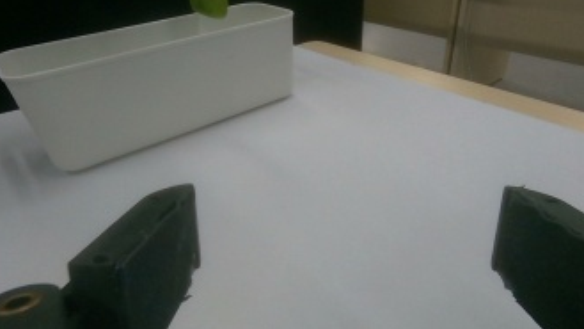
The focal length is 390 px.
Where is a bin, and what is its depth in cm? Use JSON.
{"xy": [146, 73], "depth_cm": 34.5}
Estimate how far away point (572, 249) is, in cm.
7.6
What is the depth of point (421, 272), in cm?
23.9
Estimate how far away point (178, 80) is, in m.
0.37
